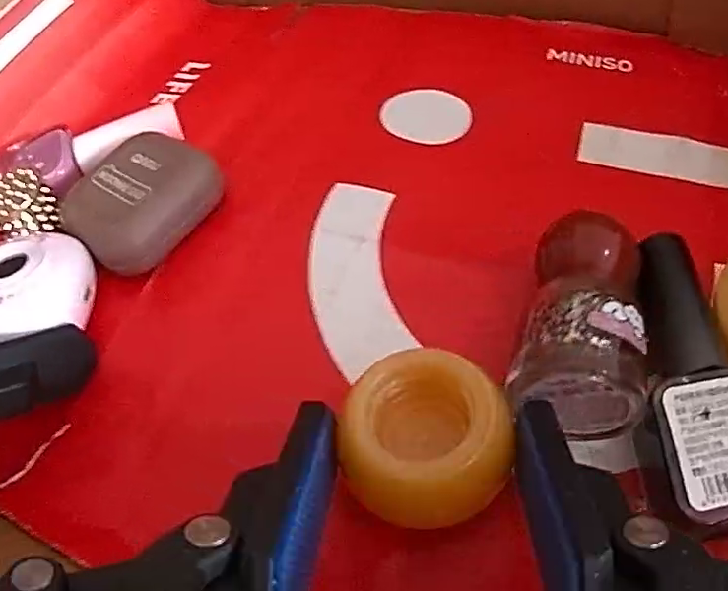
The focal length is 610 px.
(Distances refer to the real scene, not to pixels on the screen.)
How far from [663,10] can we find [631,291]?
0.494ft

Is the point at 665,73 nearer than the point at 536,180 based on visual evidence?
No

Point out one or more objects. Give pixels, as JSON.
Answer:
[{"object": "amber ring-shaped jar", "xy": [428, 437]}]

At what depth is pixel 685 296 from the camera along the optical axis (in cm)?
13.0

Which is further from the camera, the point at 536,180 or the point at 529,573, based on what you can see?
the point at 536,180

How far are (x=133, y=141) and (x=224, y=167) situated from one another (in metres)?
0.034

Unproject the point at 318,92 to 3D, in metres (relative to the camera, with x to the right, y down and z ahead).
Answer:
(-0.019, -0.080, 0.228)

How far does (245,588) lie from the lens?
75 mm

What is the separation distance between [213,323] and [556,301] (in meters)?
0.094

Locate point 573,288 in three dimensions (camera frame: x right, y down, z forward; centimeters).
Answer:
(4.6, -0.1, 12.8)

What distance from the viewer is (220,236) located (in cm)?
18.8

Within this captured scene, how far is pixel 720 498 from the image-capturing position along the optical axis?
0.321ft

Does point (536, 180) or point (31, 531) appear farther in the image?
point (536, 180)

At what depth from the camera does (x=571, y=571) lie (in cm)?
7.4

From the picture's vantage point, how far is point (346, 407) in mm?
119

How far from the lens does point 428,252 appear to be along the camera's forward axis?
0.565 feet

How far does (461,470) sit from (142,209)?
4.79 inches

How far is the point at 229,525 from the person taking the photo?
83 millimetres
